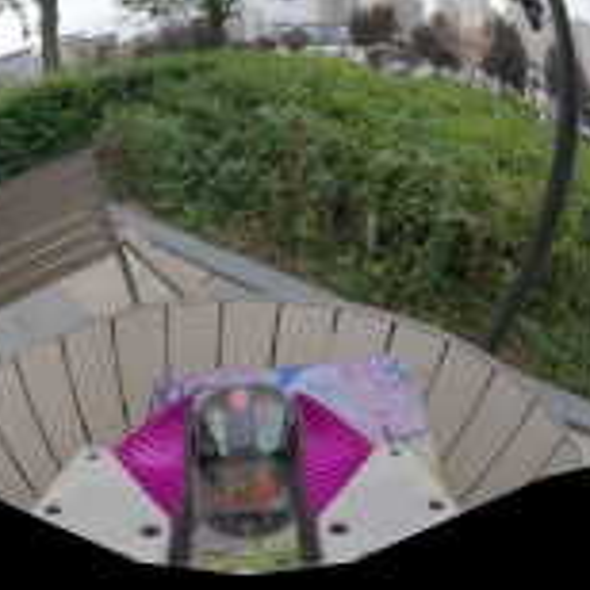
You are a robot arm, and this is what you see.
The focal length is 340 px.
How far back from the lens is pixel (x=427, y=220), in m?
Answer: 1.352 m.
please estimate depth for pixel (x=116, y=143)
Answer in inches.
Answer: 84.6 in.
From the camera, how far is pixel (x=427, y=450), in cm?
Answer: 27.5 cm.
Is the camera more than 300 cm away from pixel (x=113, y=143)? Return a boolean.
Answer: False
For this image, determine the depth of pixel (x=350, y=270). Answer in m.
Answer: 1.648 m.
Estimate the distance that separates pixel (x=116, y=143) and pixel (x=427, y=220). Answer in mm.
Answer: 2271 mm.
